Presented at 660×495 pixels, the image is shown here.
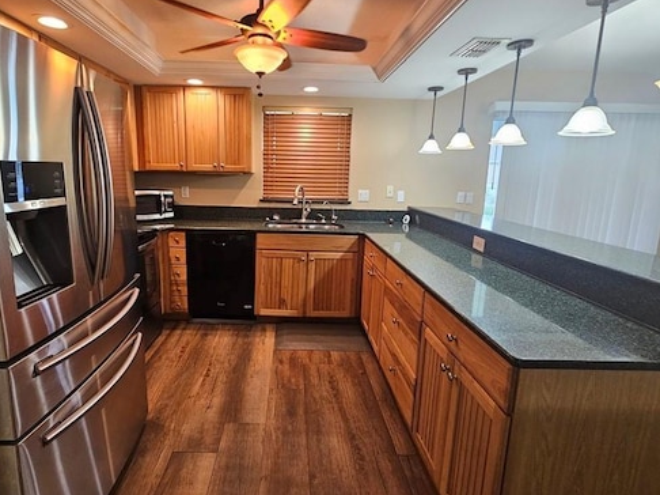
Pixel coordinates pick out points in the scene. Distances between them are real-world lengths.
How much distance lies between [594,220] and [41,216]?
16.7 feet

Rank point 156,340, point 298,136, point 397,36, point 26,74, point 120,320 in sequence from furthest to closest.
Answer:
point 298,136 → point 156,340 → point 397,36 → point 120,320 → point 26,74

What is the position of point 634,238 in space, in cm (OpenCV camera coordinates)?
(338, -13, 438)

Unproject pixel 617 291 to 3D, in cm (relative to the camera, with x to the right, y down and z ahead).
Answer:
(108, 16, 150)

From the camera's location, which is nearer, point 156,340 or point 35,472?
point 35,472

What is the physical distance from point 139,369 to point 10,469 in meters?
0.77

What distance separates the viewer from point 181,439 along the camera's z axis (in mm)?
1868

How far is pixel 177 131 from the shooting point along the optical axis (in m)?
3.14

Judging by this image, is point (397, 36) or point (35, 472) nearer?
point (35, 472)

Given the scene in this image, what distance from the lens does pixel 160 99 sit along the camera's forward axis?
3.07 m

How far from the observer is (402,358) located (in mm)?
2113

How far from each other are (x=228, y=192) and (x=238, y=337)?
150 centimetres

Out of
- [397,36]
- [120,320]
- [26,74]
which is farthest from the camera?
[397,36]

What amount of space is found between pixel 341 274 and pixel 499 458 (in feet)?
7.11

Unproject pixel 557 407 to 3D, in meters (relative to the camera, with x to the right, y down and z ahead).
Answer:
(0.65, 0.46, 1.15)

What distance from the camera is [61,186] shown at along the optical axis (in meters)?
1.11

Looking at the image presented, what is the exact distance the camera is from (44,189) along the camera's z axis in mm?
1034

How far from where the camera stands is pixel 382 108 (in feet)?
11.8

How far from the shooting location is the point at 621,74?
3.81 metres

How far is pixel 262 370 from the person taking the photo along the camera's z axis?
2.57 meters

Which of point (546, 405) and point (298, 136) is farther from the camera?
point (298, 136)

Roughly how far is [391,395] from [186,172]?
2.69 meters

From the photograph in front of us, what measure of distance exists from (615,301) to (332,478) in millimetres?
1425
